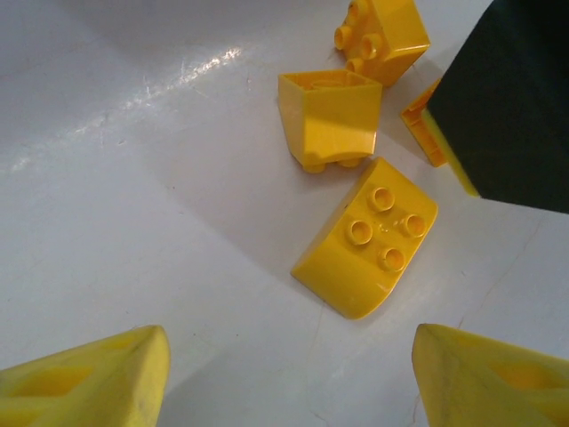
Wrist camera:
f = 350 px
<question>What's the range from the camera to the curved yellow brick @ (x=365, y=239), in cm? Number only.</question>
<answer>12.6</answer>
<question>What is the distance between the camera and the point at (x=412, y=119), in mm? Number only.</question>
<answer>163</answer>
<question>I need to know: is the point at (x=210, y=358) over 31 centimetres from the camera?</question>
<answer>no</answer>
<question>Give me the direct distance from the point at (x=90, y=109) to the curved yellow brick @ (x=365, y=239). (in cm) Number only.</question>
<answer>11.6</answer>
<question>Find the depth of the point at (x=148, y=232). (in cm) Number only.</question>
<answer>13.0</answer>
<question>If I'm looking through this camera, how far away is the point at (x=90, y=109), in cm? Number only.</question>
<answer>13.4</answer>
